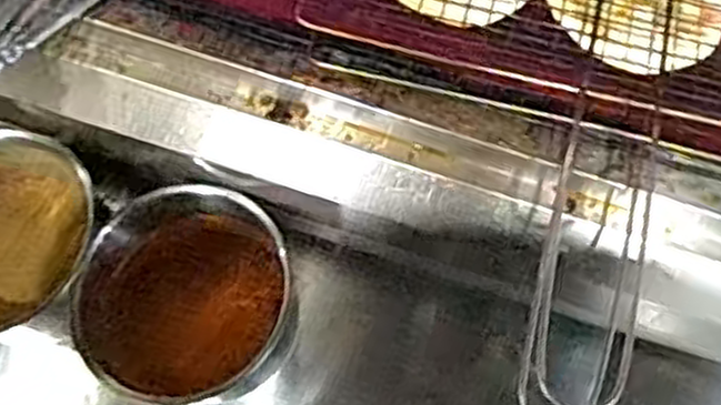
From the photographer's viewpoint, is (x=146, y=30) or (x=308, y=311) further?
(x=308, y=311)

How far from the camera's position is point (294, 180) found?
687 mm

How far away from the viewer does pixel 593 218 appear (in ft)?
1.852

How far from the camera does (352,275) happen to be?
2.368 ft

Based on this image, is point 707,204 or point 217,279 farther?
point 217,279

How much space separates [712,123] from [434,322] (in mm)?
292

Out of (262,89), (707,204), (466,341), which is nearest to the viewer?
(707,204)

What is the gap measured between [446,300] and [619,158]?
0.229m

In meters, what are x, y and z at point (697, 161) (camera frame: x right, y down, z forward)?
(0.210, -0.025, 0.526)

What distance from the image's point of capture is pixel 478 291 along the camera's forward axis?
702 millimetres

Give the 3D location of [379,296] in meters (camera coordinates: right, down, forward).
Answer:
(0.016, 0.077, 0.722)

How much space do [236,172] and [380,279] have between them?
0.147 meters

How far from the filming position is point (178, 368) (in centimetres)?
69.1

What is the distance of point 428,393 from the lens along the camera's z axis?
708 mm

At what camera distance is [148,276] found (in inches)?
28.02

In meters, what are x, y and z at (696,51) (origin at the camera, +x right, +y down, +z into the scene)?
(0.202, -0.090, 0.502)

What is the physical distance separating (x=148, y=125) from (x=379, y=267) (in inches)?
8.52

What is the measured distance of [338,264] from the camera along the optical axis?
72.1cm

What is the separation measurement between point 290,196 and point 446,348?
0.175 m

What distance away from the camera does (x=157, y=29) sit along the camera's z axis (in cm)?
57.3

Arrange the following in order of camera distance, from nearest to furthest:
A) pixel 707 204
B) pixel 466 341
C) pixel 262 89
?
pixel 707 204, pixel 262 89, pixel 466 341

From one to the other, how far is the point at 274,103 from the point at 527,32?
0.178 m

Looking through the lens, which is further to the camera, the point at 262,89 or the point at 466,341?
the point at 466,341
